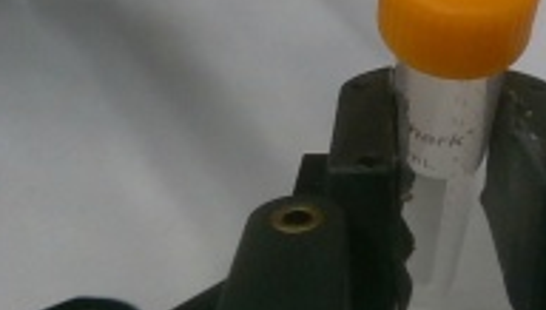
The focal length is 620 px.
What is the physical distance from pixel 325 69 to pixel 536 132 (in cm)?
19.0

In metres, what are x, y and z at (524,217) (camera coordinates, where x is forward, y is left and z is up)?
(0.079, -0.033, -0.008)

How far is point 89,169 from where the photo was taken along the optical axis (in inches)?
9.93

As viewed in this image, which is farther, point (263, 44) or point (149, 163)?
point (263, 44)

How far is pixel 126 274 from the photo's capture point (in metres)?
0.23

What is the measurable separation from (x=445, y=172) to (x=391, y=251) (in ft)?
0.07

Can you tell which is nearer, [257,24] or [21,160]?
[21,160]

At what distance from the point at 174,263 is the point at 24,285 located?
5.0 centimetres

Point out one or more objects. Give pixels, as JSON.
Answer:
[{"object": "orange cap", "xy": [450, 63]}]

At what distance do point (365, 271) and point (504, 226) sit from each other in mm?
25

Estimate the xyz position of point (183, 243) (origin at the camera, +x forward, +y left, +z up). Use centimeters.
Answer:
(22.9, 3.0, -3.0)

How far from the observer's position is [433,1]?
0.198 ft

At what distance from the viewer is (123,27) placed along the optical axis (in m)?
0.29

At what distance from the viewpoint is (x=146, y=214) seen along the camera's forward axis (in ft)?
0.78

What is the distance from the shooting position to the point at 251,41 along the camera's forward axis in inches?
10.96

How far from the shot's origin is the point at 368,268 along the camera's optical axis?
3.05 inches

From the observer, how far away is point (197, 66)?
27.4 cm
